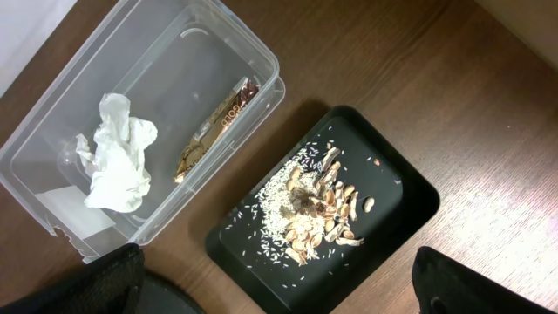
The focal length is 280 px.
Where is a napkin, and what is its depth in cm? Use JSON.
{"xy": [118, 152], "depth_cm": 34.6}
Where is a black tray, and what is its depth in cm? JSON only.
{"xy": [401, 187], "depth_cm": 39.3}
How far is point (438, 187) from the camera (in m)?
0.392
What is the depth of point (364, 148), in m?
0.393
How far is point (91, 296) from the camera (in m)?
0.069
